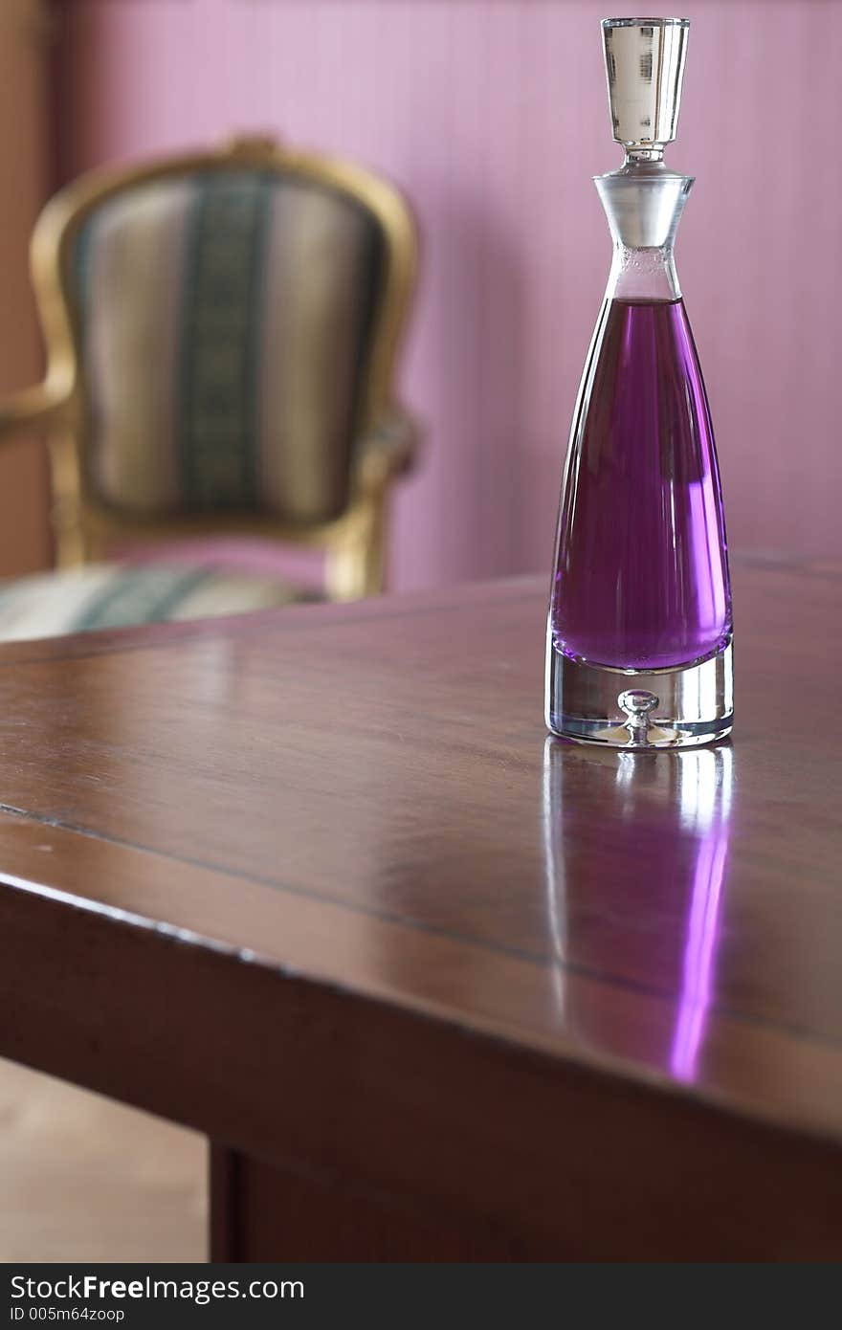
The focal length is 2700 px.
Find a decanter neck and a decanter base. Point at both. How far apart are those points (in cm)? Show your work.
Decanter neck: at (643, 228), depth: about 125.0 cm
Decanter base: at (640, 702), depth: about 127.4 cm
Gap in the image plane: about 22.0 cm
Depth gap = 127.4 - 125.0 = 2.4 cm
Distance = sqrt(gap in the image plane^2 + depth gap^2) = sqrt(22.0^2 + 2.4^2) = 22.1 cm
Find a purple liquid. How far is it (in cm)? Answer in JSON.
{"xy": [643, 503], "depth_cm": 126.3}
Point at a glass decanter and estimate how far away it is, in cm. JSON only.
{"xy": [643, 455], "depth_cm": 126.4}
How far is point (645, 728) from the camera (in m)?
1.280
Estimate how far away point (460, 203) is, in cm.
339.0
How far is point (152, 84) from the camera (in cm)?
384.0
